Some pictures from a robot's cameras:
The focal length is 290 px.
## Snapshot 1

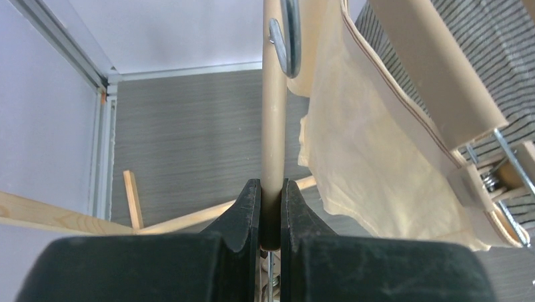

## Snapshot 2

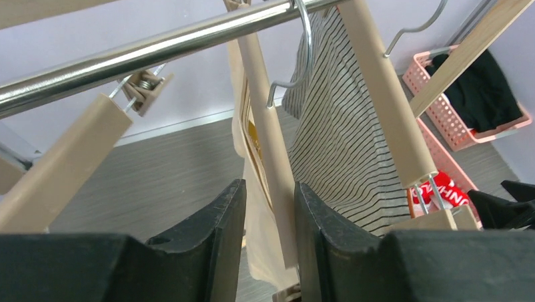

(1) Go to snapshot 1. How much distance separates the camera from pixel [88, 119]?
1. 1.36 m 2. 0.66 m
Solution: 2
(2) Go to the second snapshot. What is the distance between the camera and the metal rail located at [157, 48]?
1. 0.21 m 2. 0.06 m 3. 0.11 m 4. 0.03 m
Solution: 3
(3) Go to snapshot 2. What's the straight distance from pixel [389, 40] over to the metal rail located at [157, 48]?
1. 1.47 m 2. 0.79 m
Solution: 2
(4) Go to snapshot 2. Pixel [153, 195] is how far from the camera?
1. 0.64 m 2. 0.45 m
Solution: 1
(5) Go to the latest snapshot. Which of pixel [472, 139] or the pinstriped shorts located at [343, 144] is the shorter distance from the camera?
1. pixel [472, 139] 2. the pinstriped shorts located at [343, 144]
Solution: 2
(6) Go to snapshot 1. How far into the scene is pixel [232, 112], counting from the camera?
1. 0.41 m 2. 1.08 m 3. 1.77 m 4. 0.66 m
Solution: 4
